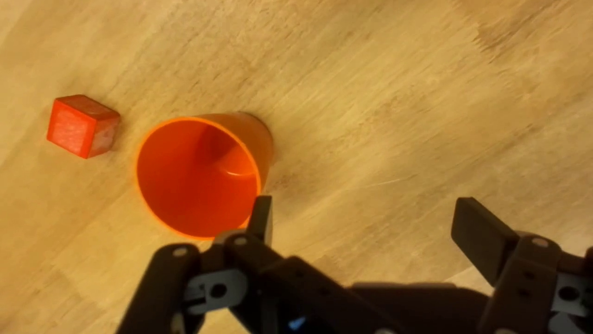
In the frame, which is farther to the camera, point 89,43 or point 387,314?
point 89,43

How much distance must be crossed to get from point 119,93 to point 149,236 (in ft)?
0.43

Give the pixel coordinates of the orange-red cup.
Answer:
[192,176]

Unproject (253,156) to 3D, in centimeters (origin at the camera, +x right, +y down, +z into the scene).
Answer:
(-2.6, -0.7, 19.8)

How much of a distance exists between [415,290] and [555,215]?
227mm

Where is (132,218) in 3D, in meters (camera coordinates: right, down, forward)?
(-0.153, 0.046, 0.317)

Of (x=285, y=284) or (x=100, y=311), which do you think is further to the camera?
(x=100, y=311)

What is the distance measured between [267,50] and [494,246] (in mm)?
194

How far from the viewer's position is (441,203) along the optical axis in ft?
0.87

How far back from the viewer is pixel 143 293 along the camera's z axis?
0.09m

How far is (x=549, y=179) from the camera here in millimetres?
248

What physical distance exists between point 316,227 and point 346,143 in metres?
0.08

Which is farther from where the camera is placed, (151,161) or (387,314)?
(151,161)

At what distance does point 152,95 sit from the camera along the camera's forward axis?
0.900ft

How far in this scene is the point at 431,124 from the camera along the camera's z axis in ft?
0.82

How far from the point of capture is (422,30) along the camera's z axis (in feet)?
0.76

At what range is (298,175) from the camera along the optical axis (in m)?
0.28

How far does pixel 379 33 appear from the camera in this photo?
0.23m
